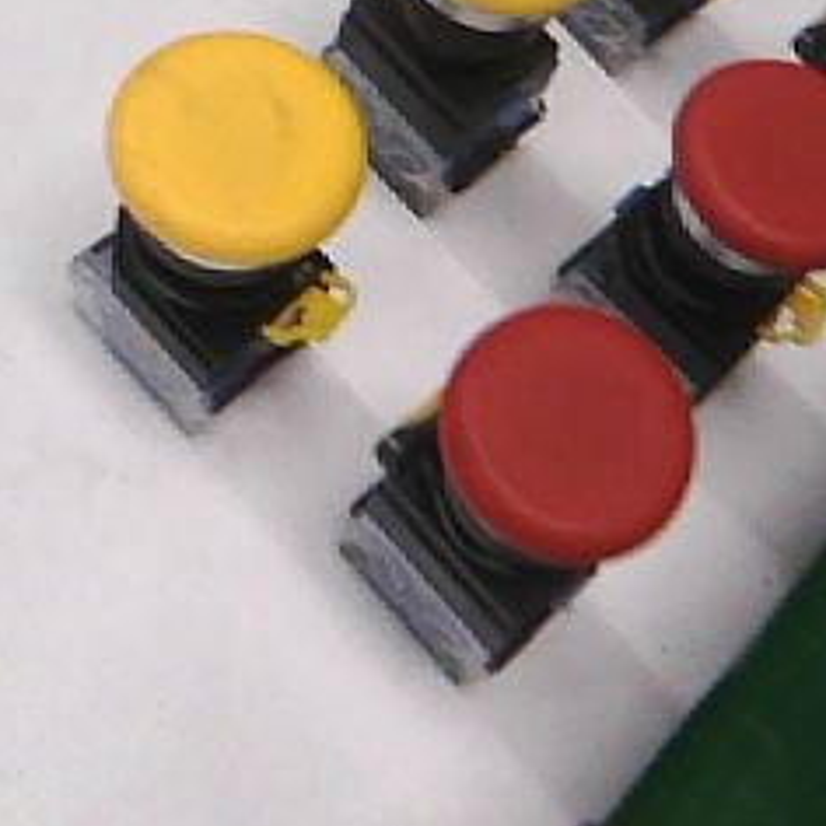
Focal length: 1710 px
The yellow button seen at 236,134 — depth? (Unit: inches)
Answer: 9.9 in
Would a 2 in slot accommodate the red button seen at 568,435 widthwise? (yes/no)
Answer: Yes
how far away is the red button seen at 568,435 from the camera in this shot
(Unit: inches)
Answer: 9.6 in
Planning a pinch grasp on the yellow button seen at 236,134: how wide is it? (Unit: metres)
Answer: 0.037 m
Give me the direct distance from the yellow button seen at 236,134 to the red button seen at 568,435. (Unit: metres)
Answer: 0.066 m
